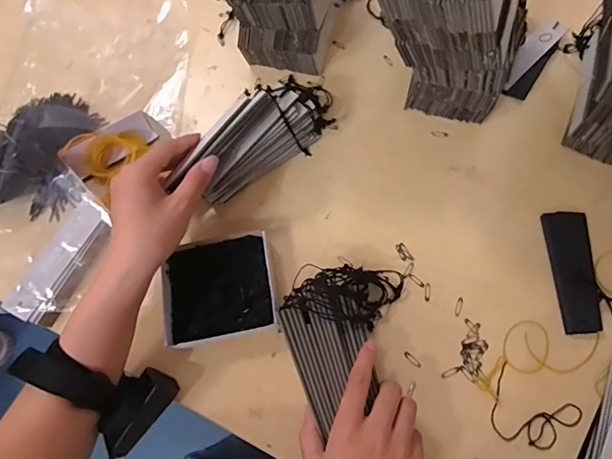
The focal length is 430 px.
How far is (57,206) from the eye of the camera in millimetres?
504

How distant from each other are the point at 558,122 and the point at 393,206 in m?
0.23

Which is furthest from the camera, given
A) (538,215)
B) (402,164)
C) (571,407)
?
(402,164)

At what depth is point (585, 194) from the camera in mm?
439

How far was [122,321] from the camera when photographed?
14.67 inches

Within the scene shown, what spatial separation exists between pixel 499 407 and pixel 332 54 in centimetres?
44.3

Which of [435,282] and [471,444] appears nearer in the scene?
[471,444]

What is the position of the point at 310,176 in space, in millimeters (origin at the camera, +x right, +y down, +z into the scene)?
(7, -59, 487)

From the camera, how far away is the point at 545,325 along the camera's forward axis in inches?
15.54

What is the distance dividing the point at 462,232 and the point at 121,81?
1.412 feet

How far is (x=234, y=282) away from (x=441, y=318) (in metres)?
0.21

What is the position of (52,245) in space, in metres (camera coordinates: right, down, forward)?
(-0.252, 0.016, 0.470)

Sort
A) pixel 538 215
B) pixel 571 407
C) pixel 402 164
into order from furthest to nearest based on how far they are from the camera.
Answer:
pixel 402 164 > pixel 538 215 > pixel 571 407

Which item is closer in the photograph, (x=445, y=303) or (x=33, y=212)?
(x=445, y=303)

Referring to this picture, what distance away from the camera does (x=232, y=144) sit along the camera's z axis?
0.43 metres

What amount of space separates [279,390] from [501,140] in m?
0.36

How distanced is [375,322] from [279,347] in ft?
0.32

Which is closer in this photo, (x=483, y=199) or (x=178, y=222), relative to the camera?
(x=178, y=222)

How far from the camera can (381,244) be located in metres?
0.45

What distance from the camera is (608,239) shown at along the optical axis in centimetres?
42.0

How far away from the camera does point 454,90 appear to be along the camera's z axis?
0.44m

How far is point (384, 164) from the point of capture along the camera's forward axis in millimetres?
486

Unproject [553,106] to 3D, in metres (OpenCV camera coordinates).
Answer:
(0.301, -0.149, 0.493)
